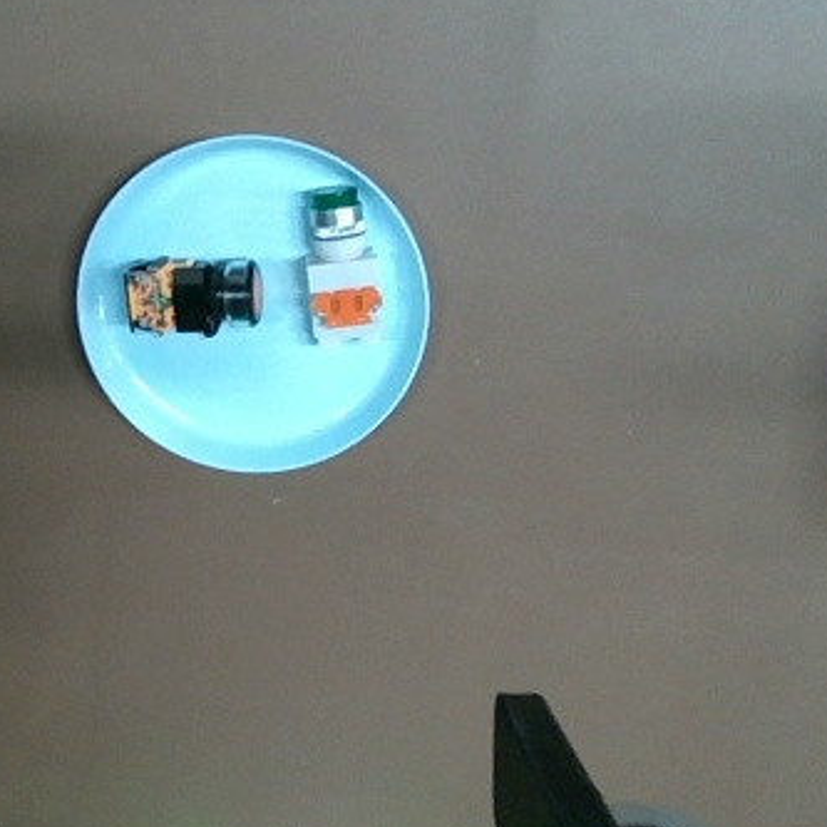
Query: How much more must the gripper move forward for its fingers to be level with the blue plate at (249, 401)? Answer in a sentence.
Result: The approach depth from the fingertips to the blue plate is about 37.2 centimeters.
